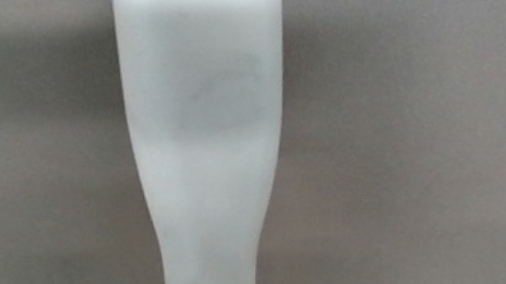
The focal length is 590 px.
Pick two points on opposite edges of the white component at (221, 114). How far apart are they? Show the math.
True size ≈ 3.9 cm
Opposite edges: (127, 118), (279, 112)
Size in pixels = sqrt((279 - 127)^2 + (118 - 112)^2) = 152 px
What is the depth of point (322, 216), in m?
0.198
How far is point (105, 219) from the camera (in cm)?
20.1
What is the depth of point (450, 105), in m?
0.186
